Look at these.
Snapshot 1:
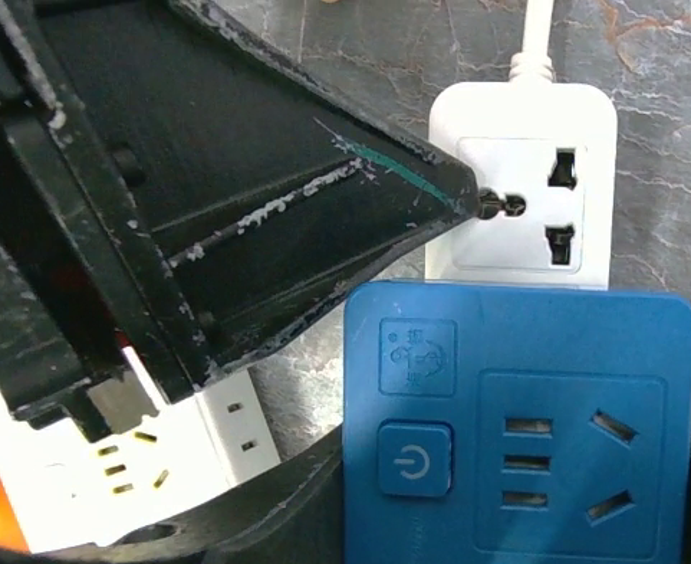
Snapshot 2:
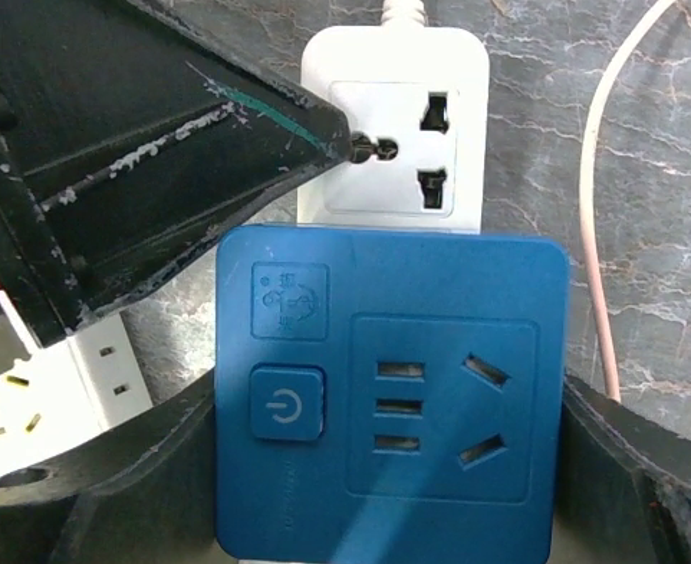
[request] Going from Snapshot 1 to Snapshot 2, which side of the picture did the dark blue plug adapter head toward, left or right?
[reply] Left
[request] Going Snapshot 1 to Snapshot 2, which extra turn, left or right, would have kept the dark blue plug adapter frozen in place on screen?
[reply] Left
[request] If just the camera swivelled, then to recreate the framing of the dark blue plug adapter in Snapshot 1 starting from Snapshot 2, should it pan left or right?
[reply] Left
